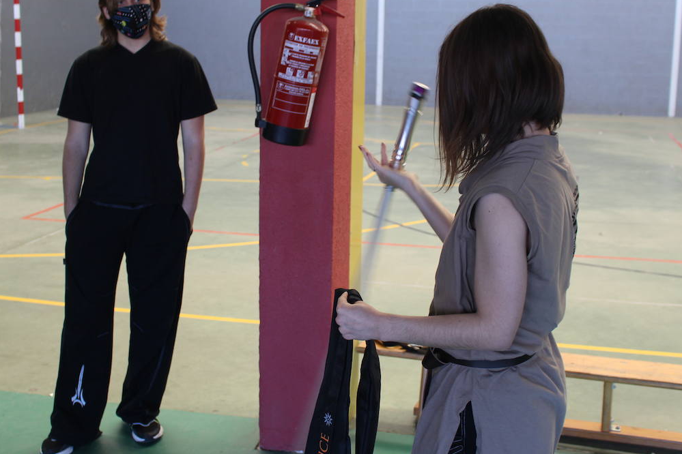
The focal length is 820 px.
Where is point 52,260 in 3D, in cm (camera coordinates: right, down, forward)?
(-218, 26, 620)

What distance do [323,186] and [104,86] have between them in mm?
907

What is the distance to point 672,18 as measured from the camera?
51.8ft

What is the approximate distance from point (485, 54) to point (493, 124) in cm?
13

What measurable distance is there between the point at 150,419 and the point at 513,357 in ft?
7.12

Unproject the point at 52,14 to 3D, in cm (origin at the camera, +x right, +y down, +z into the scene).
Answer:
(-540, -398, 1528)

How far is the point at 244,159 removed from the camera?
36.0 ft

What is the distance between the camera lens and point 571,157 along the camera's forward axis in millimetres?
11373

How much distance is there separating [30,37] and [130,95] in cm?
1289

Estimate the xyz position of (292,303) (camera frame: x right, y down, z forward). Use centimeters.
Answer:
(-19, 29, 316)

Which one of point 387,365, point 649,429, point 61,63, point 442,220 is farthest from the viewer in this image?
point 61,63

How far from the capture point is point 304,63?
280 cm

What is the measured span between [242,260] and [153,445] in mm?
3033

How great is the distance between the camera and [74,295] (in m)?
3.15

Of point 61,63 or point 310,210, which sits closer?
point 310,210

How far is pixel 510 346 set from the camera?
1565 mm

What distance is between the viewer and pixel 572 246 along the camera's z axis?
65.3 inches

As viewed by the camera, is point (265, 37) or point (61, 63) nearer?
point (265, 37)

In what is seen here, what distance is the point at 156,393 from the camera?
337cm

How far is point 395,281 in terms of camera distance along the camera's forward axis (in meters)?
5.91

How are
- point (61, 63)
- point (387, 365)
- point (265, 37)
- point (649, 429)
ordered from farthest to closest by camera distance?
point (61, 63)
point (387, 365)
point (649, 429)
point (265, 37)

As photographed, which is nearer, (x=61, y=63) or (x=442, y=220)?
(x=442, y=220)

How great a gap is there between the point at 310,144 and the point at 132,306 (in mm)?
991
